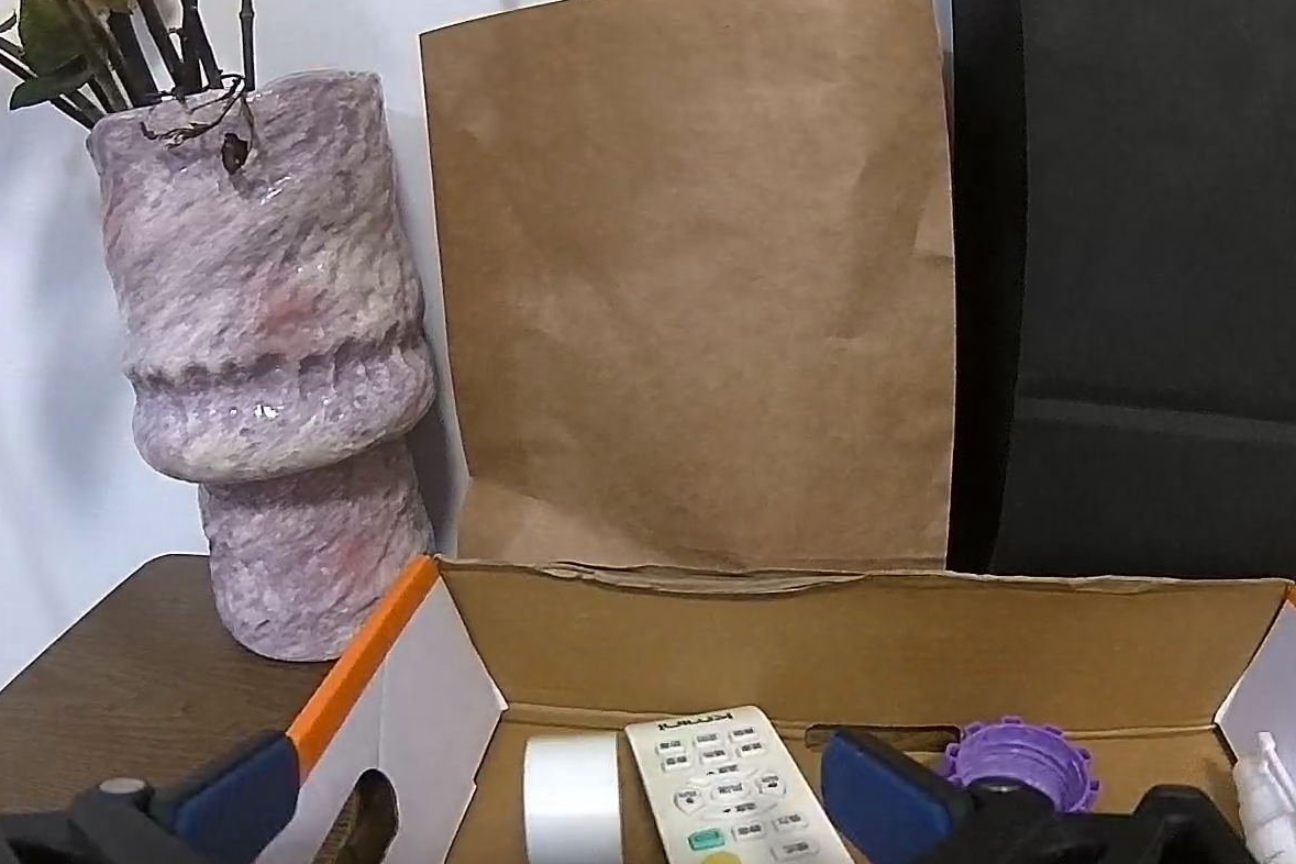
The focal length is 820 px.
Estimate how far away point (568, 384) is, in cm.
31.9
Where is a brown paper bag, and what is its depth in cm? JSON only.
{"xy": [690, 189], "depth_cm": 27.4}
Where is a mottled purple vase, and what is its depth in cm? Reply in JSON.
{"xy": [264, 284], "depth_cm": 26.8}
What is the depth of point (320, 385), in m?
0.292
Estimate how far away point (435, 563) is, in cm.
28.2
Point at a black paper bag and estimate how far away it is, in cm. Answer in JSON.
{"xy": [1198, 85], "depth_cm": 17.3}
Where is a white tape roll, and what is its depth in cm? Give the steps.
Position in the image: (568, 770)
Edges: (525, 811), (620, 807)
Apparent span = √((620 - 525)² + (811 - 807)²) = 95 px
Actual span ≈ 2.6 cm
Depth = focal length · actual span / apparent span = 820 · 2.6 / 95 = 22.4 cm
